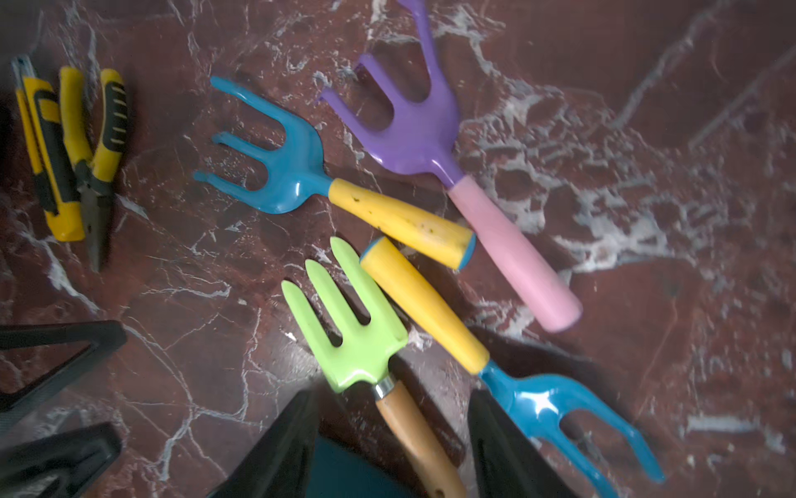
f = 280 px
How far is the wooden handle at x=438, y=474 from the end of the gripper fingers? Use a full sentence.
Measured at the fingertips, my distance to the wooden handle at x=438, y=474 is 125mm.
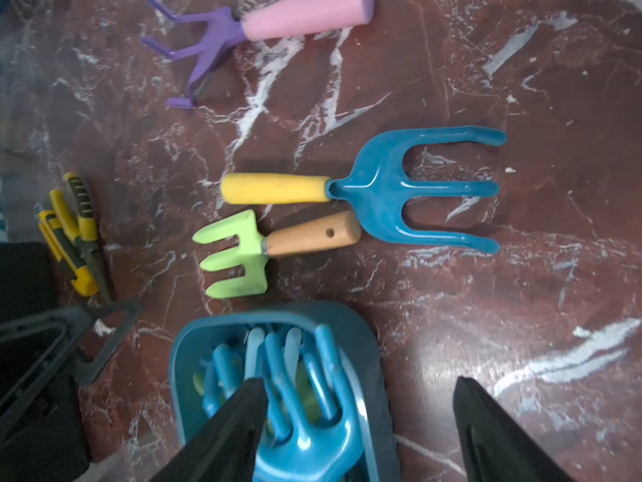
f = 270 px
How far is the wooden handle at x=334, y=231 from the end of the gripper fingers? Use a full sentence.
Measured at the fingertips, my distance to the wooden handle at x=334, y=231 is 111mm.
